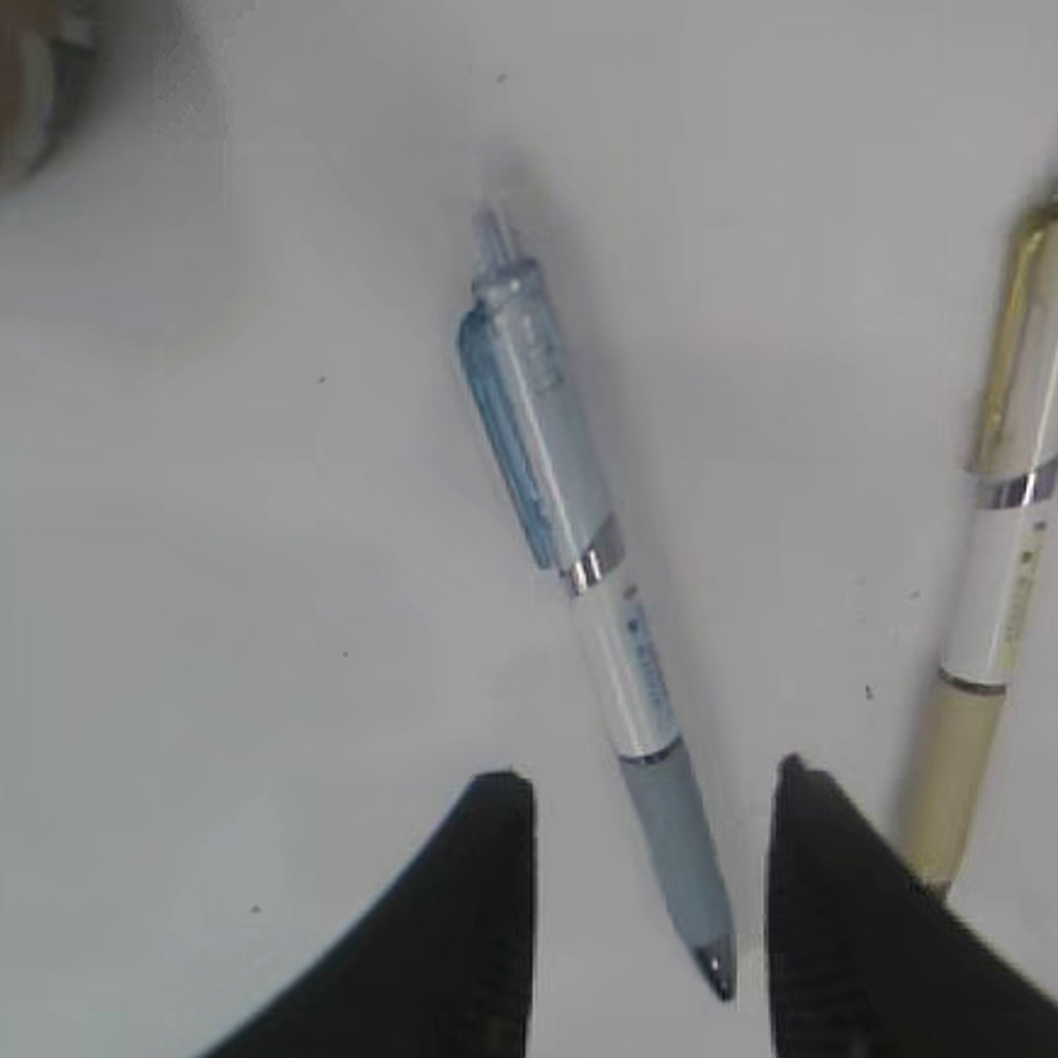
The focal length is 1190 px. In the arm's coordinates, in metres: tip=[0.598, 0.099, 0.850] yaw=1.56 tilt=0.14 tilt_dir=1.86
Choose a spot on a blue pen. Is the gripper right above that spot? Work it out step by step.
Blue pen: pixel (587, 587)
Where the gripper would land: (586, 578)
Offset right in the image ≈ 0.000 m
Offset up in the image ≈ -0.002 m
Image right, in the arm's axes = (cos(yaw), sin(yaw)) = (cos(1.56), sin(1.56)) = (0.011, 1.000)
Image up, in the arm's axes = (-sin(yaw), cos(yaw)) = (-1.000, 0.011)
Move = offset right * image right + offset up * image up = 0.000 * (0.011, 1.000) + (-0.002) * (-1.000, 0.011) = (0.002, 0.000) m
Target = tip + move = (0.598, 0.099) + (0.002, 0.000) = (0.600, 0.099) m
Length of the move = sqrt(0.002^2 + 0.000^2) = 0.002 m
Lined up (within 0.02 m)? 0.002 < 0.02, so yes
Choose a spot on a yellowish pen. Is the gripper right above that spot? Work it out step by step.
Yellowish pen: pixel (1020, 521)
Where the gripper would land: (586, 578)
Offset right in the image ≈ 0.072 m
Offset up in the image ≈ 0.009 m
Image right, in the arm's axes = (cos(yaw), sin(yaw)) = (cos(1.56), sin(1.56)) = (0.011, 1.000)
Image up, in the arm's axes = (-sin(yaw), cos(yaw)) = (-1.000, 0.011)
Move = offset right * image right + offset up * image up = 0.072 * (0.011, 1.000) + 0.009 * (-1.000, 0.011) = (-0.008, 0.072) m
Target = tip + move = (0.598, 0.099) + (-0.008, 0.072) = (0.590, 0.171) m
Length of the move = sqrt((-0.008)^2 + 0.072^2) = 0.072 m
Lined up (within 0.02 m)? 0.072 >= 0.02, so no
